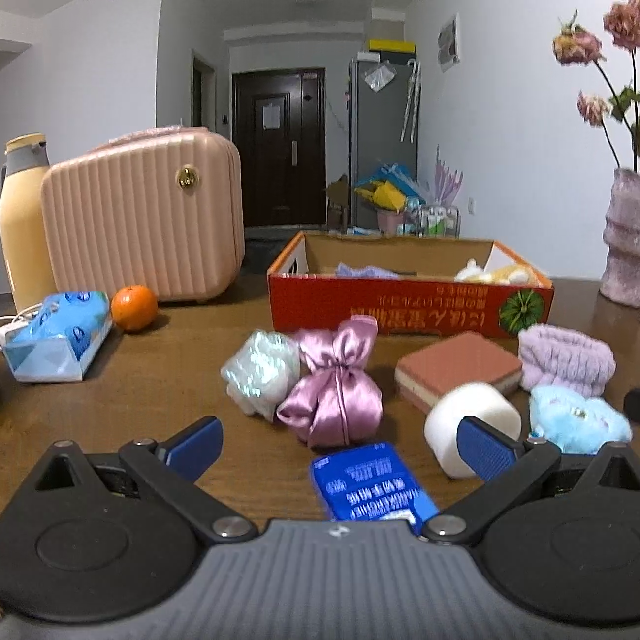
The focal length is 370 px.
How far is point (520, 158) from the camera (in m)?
1.255
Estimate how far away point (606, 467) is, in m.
0.071
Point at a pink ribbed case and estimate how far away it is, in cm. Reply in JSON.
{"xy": [145, 216], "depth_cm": 42.6}
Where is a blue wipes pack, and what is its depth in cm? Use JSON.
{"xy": [57, 335], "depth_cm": 29.7}
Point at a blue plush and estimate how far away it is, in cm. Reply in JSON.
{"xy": [578, 419], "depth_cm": 22.0}
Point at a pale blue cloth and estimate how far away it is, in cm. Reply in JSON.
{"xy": [261, 369], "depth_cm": 26.4}
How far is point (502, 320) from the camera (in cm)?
39.8
